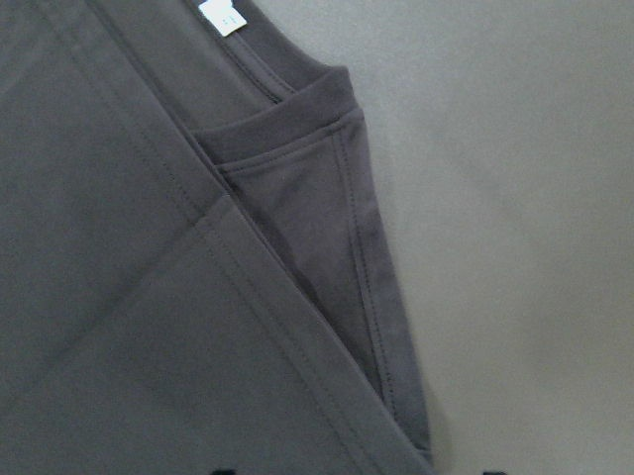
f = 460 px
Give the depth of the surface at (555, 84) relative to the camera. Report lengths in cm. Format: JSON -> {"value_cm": 18.0}
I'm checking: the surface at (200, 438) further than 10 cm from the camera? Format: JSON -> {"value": true}
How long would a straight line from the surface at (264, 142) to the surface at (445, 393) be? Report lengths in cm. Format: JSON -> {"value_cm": 12.4}
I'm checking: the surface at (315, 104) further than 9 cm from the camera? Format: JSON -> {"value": true}
